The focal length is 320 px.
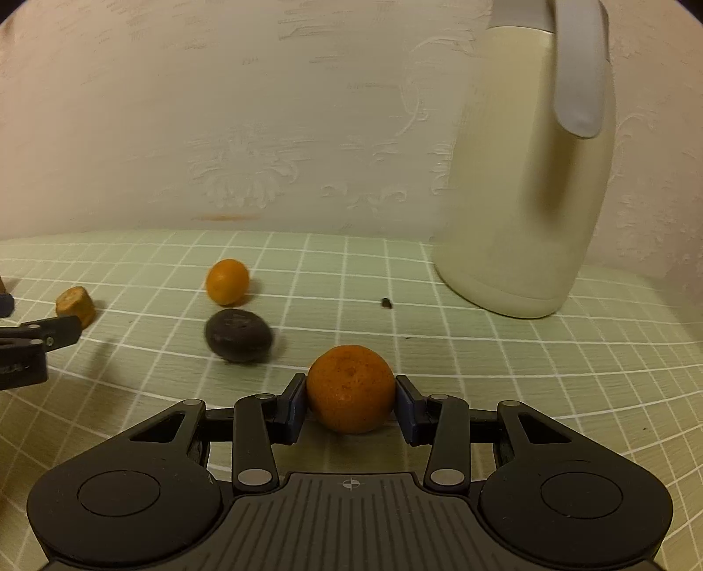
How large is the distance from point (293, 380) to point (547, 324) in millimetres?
215

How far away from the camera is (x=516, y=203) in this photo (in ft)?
0.63

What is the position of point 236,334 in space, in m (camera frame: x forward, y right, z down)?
(0.180, -0.066, 0.017)

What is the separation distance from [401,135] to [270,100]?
137 millimetres

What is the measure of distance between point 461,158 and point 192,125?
0.28m

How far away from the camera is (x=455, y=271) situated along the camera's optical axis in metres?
0.26

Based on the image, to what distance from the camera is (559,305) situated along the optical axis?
241 mm

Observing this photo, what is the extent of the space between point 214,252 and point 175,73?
21.0 centimetres

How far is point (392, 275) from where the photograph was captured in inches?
11.03

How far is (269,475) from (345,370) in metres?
0.07

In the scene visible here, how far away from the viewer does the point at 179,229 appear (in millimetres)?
359

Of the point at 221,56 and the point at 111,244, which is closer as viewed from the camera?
the point at 221,56

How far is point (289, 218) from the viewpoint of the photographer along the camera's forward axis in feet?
1.16

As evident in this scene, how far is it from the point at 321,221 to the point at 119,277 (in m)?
0.22

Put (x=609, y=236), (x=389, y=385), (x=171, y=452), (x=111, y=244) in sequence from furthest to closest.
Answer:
1. (x=609, y=236)
2. (x=111, y=244)
3. (x=389, y=385)
4. (x=171, y=452)

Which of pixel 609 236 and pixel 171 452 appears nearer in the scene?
pixel 171 452

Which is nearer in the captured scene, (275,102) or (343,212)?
(275,102)

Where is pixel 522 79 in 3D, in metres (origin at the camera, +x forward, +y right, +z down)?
(0.150, 0.107, -0.141)

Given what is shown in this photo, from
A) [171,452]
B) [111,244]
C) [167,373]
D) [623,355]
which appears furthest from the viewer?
[111,244]

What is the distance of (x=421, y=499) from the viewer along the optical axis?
52 mm

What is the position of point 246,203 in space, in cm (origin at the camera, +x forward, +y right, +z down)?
(34.2, -11.7, -11.2)

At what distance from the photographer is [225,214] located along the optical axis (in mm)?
349

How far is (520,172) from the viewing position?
0.18 m
